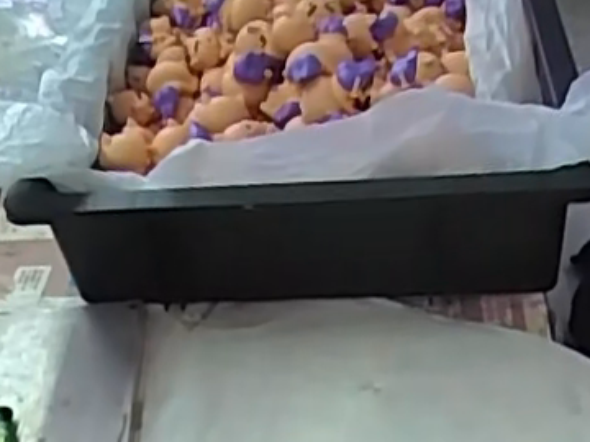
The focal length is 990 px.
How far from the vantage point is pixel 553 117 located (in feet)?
1.564

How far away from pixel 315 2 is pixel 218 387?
0.903 feet

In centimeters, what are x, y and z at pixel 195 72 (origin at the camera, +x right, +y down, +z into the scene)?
(-6.9, -10.3, 68.4)

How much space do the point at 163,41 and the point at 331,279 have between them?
0.785 ft

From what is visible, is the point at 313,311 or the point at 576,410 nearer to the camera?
the point at 576,410

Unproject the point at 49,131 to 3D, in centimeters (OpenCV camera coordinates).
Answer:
(-13.2, -4.8, 52.6)

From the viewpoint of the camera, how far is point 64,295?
0.613 metres

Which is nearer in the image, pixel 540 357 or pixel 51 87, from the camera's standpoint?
pixel 540 357

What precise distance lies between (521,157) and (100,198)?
218 millimetres

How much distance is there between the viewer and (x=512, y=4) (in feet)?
2.020

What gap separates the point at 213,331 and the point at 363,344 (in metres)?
0.085

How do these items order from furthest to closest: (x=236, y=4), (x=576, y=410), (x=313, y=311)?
(x=236, y=4) → (x=313, y=311) → (x=576, y=410)

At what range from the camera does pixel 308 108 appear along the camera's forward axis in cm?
55.6

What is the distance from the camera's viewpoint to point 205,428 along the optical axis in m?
0.507

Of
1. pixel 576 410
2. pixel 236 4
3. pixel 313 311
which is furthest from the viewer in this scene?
pixel 236 4

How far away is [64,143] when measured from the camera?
53.1cm

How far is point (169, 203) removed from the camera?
516mm

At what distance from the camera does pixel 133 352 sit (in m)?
0.552

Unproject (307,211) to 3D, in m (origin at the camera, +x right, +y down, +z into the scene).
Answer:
(0.006, -0.005, 0.506)

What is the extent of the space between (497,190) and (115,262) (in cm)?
21.2

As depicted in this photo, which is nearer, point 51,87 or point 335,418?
point 335,418

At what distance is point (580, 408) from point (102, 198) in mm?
263

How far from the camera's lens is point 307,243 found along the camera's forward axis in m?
0.526
